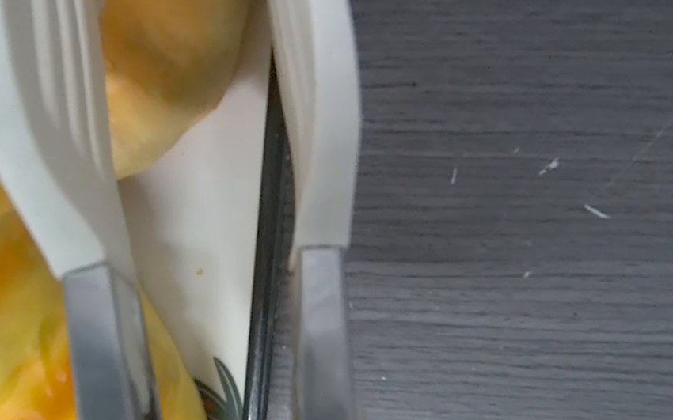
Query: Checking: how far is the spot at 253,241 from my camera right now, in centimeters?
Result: 14.7 cm
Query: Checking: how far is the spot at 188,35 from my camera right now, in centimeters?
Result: 12.0 cm
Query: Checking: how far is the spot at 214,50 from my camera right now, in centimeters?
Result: 12.4 cm
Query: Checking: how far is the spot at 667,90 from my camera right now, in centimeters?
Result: 16.1 cm
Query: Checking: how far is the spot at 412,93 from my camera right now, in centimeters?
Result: 15.6 cm
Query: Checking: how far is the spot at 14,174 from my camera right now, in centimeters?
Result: 6.4 cm
